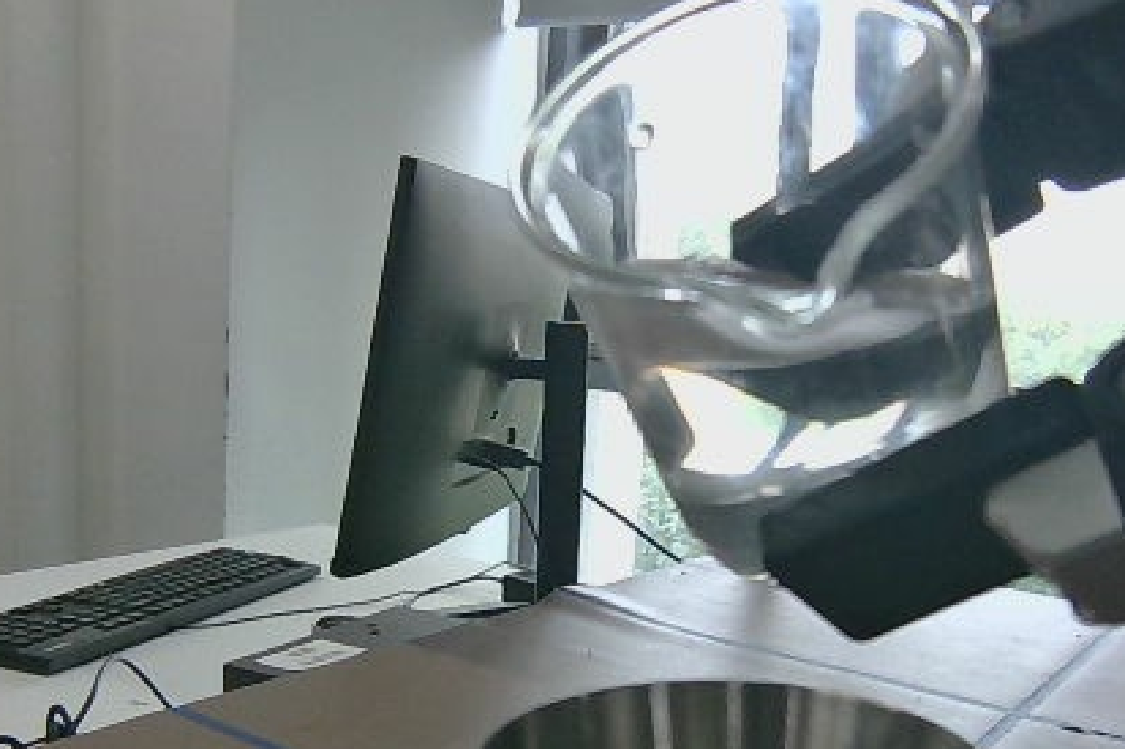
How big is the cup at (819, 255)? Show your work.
True size ≈ 5.6 cm
Opposite edges: (681, 4), (919, 436)
Size in the image = sqrt((919 - 681)^2 + (436 - 4)^2) = 493 px
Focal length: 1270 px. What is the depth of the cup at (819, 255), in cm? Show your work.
Depth = focal length * true size / size in the image = 1270 * 5.6 / 493 = 14.4 cm
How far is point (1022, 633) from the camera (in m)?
1.11
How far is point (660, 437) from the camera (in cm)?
14.3
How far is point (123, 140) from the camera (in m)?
2.29
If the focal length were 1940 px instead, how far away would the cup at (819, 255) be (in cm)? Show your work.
Depth = focal length * true size / size in the image = 1940 * 5.6 / 493 = 22.0 cm
